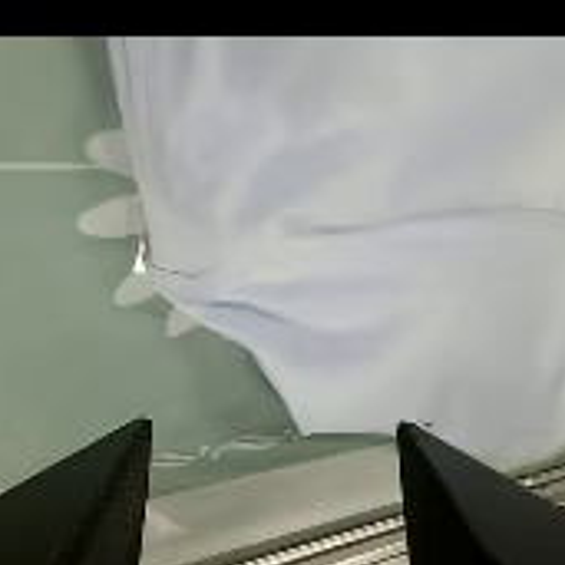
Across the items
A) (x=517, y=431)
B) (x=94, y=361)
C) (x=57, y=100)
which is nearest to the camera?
(x=57, y=100)

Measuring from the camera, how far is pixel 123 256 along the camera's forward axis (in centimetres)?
22.0

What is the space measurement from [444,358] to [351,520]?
0.328ft

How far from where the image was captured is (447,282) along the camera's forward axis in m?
0.299

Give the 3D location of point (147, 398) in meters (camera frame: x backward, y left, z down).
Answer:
(-0.256, 0.044, 0.038)

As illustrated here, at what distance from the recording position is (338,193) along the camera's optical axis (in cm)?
24.5

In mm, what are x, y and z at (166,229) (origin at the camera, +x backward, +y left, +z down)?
(-221, 32, -15)

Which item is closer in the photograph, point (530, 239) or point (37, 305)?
point (37, 305)

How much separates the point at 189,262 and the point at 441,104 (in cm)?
9.1

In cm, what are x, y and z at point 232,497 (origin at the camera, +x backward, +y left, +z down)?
(-31.4, 2.0, 8.6)

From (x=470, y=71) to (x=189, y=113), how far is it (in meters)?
0.092

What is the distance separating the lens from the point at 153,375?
0.251m

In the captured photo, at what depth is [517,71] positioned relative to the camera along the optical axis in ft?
0.829

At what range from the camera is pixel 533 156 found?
28.0 cm

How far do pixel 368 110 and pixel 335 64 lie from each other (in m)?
0.020

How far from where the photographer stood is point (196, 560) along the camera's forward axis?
12.89 inches

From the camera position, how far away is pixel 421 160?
0.255 meters

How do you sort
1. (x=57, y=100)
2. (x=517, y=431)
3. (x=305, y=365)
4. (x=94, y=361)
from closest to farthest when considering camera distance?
(x=57, y=100)
(x=94, y=361)
(x=305, y=365)
(x=517, y=431)

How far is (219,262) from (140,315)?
28mm

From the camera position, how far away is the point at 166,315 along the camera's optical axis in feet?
0.788

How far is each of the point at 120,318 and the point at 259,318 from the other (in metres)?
0.049

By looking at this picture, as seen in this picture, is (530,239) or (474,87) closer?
(474,87)
